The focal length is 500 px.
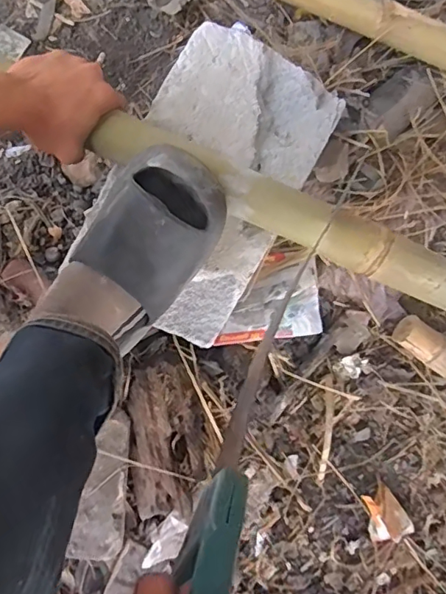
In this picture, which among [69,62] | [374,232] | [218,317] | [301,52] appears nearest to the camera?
[69,62]

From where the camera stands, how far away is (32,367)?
1.059 feet

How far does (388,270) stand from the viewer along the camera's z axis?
0.534m

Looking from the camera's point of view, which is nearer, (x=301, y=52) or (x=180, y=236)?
(x=180, y=236)

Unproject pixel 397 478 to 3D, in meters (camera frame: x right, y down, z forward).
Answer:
(0.217, 0.223, 0.694)

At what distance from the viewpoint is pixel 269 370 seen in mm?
645

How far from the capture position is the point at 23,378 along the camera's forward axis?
0.310 metres

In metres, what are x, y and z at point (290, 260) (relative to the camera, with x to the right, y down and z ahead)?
(0.083, -0.048, 0.644)

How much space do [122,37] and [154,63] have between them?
59 mm

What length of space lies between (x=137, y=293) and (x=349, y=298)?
0.942ft

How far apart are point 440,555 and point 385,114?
56.0cm

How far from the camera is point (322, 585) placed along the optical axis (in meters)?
0.677

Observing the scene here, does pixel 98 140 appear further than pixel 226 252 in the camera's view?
No

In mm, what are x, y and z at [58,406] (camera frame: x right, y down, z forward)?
(-101, 66, 310)

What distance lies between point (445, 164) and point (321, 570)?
1.786 feet

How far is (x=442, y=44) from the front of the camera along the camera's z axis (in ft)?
2.076

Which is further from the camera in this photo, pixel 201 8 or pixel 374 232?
pixel 201 8

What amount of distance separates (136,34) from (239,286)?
1.257 ft

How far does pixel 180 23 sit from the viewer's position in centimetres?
63.8

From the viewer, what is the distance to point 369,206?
25.77 inches

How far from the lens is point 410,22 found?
0.624 m

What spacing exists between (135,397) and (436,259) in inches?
14.86

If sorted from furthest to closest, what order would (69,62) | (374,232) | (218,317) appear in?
(218,317) → (374,232) → (69,62)
